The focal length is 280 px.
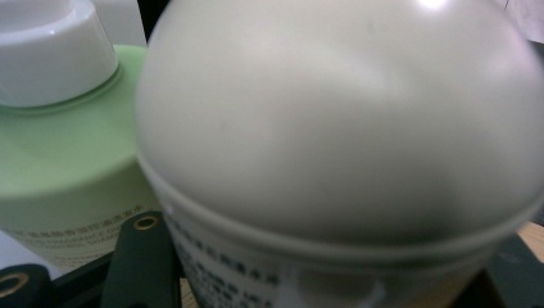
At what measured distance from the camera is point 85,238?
0.279 feet

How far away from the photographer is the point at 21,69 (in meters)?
0.072

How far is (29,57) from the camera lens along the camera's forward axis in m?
0.071

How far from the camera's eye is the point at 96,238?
78 millimetres

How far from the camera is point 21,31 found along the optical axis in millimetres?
68

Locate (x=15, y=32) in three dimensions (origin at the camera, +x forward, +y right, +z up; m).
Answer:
(0.068, -0.062, 0.030)

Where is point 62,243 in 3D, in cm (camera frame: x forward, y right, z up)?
(8.5, -6.4, -2.7)

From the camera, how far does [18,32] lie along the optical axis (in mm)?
68

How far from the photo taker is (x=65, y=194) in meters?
0.074

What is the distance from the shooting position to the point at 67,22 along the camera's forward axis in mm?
74
